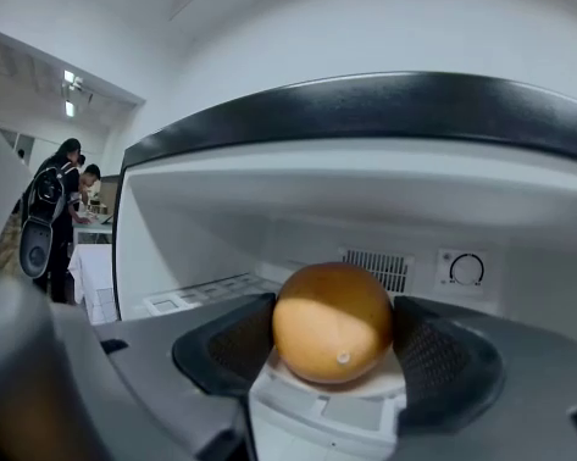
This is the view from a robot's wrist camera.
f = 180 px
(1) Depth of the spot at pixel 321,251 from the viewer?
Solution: 27.6 cm
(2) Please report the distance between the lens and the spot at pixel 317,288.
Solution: 9.0 cm
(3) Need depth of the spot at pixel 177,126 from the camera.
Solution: 11.3 cm
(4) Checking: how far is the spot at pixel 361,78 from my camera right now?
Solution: 5.2 cm
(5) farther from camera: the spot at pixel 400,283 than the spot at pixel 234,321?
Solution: yes
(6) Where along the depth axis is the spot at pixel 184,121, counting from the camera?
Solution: 10.7 cm
